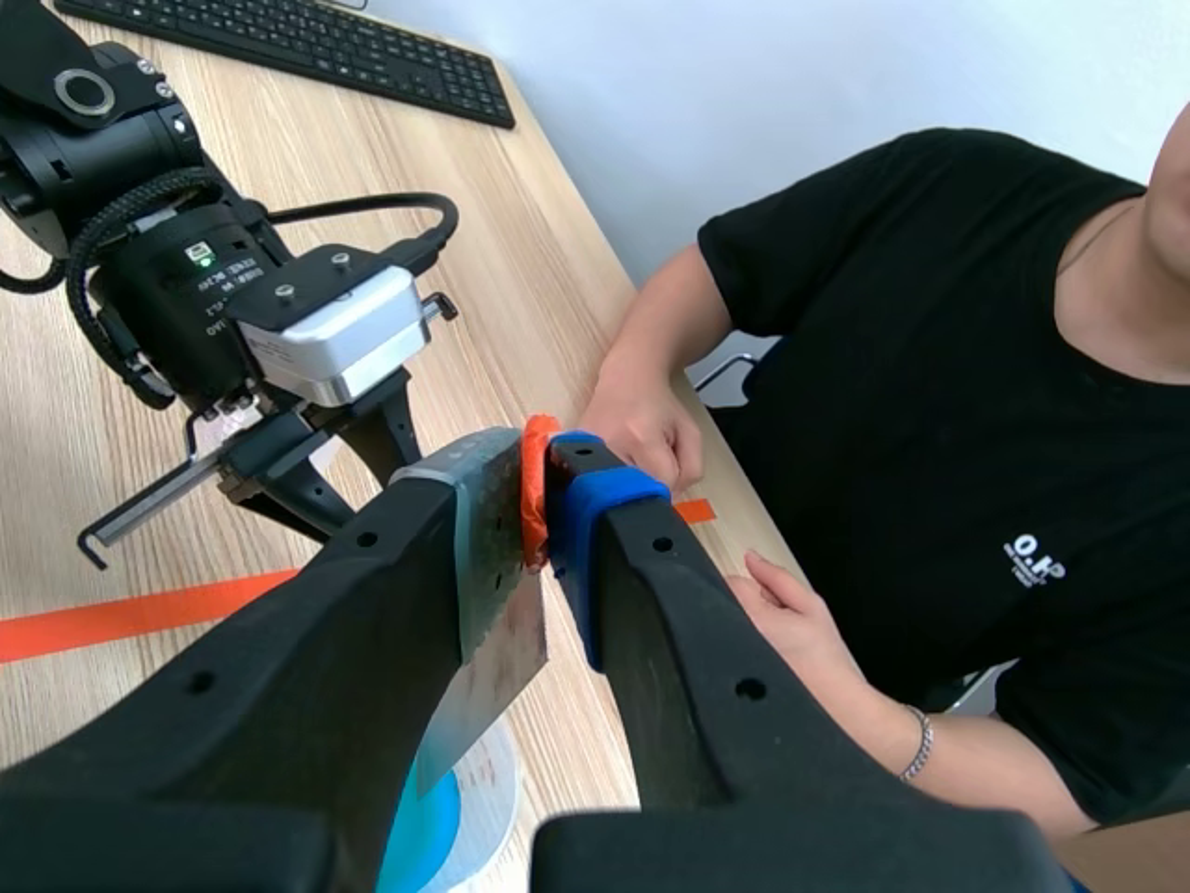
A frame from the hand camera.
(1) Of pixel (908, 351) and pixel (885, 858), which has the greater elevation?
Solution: It's pixel (885, 858).
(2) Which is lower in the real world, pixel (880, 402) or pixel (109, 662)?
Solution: Pixel (109, 662) is lower.
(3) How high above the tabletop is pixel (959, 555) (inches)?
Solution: Its height is 4.3 inches.
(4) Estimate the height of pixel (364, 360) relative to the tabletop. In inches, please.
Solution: Its height is 9.2 inches.
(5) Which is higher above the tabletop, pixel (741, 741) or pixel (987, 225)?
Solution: It's pixel (741, 741).
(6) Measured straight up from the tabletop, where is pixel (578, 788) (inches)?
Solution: Its height is 0.0 inches.
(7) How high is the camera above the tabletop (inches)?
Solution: The camera is at 15.5 inches.
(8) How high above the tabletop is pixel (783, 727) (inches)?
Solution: It's 13.6 inches up.
